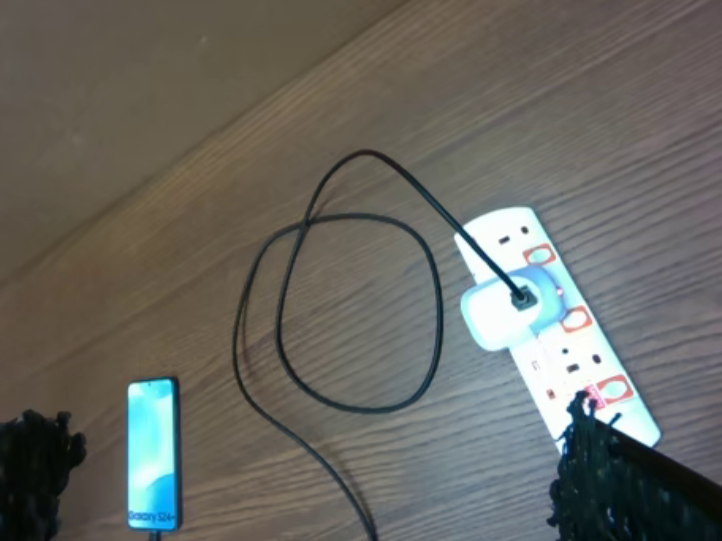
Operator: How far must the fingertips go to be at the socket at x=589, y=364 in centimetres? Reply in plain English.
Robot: The socket at x=589, y=364 sits 33.8 cm from the gripper's fingertips.
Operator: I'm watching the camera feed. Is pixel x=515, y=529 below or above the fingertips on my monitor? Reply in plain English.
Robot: In the photo, pixel x=515, y=529 is below the fingertips.
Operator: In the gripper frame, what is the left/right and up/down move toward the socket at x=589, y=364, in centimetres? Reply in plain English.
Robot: Aligning the claw with the socket at x=589, y=364 in the gripper's frame takes 19.3 cm to the right and 15.4 cm down.
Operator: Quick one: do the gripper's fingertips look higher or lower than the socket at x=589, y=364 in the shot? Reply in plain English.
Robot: The gripper's fingertips are lower in the shot.
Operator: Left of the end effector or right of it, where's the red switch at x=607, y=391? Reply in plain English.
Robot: The lateral correction needed for the red switch at x=607, y=391 is to the right.
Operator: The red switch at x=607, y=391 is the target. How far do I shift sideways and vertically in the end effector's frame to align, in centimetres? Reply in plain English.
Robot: The sideways and vertical offset from the gripper's axis to the red switch at x=607, y=391 is 20.2 cm to the right and 16.6 cm down.
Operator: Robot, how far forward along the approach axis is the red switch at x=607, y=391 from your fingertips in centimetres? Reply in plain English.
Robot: Ignoring sideways offset, the red switch at x=607, y=391 is ahead of the fingertips along the gripper's pointing direction by 21.6 cm.
